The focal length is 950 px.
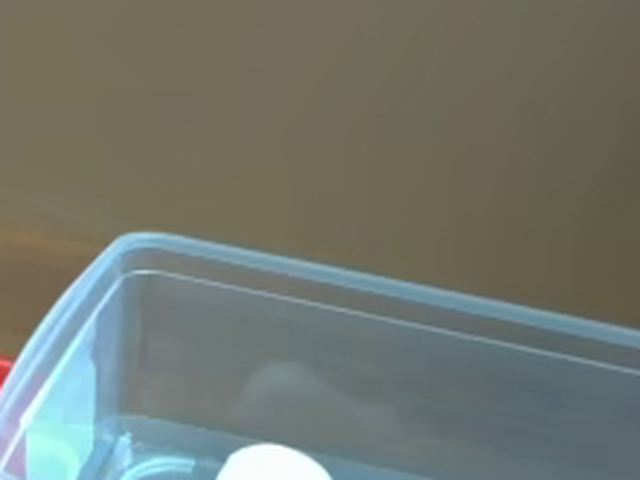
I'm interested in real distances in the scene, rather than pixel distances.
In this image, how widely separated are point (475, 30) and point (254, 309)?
25.8 centimetres

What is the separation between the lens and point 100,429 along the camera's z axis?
400mm

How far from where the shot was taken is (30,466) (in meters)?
0.28

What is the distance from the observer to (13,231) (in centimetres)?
62.0

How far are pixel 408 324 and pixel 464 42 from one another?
0.24 metres

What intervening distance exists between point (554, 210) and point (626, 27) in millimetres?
114

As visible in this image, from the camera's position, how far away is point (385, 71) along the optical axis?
0.59m

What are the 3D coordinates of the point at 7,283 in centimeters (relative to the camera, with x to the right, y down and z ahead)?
(-18.9, 2.6, 55.1)

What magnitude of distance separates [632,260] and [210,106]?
0.924 feet

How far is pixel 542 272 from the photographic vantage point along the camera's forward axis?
628mm

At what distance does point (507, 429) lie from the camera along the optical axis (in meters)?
0.42

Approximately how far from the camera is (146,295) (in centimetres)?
40.1

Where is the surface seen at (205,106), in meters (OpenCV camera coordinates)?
(-0.074, -0.084, 0.599)

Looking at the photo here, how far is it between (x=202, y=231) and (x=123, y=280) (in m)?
0.24

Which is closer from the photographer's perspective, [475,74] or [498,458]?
[498,458]

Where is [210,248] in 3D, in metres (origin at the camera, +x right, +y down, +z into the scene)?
(-0.047, 0.004, 0.399)

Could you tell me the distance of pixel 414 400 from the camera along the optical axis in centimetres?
41.9

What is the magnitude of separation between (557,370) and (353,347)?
0.08 meters

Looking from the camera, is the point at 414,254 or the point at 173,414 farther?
the point at 414,254

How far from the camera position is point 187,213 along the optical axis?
0.62 metres
